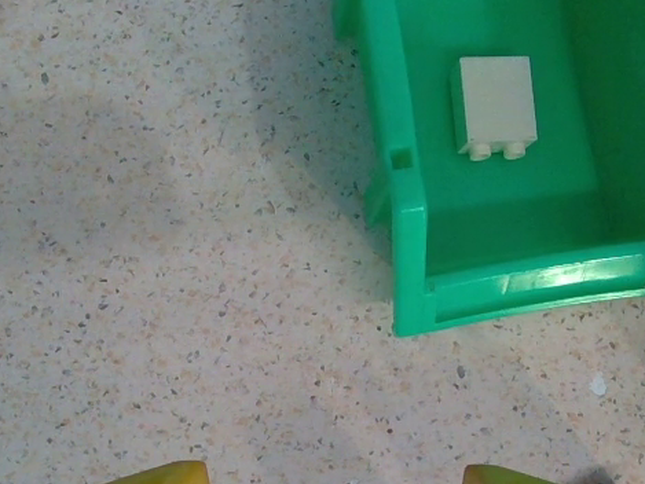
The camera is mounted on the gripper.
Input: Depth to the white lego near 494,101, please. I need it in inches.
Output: 9.0
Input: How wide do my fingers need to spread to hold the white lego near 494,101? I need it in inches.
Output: 1.4
